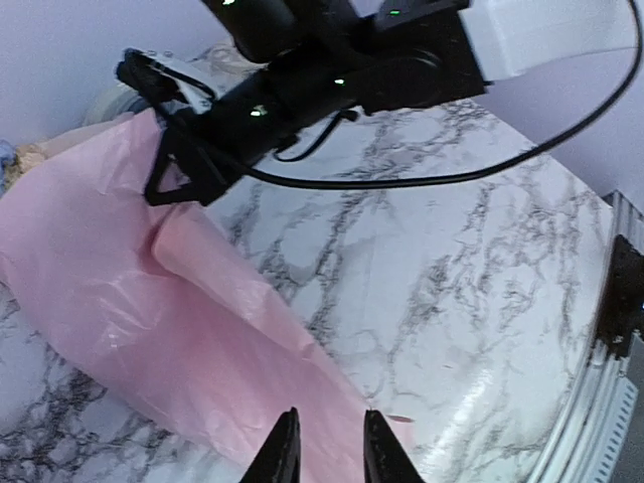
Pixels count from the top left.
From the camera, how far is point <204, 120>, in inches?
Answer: 8.7 in
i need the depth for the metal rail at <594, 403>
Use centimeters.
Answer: 28.9 cm
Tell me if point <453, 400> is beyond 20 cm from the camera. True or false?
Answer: True
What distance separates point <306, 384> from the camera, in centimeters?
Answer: 27.2 cm
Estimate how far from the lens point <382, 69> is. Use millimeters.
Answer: 162 mm
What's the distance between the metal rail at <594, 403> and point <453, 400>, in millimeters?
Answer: 202 mm
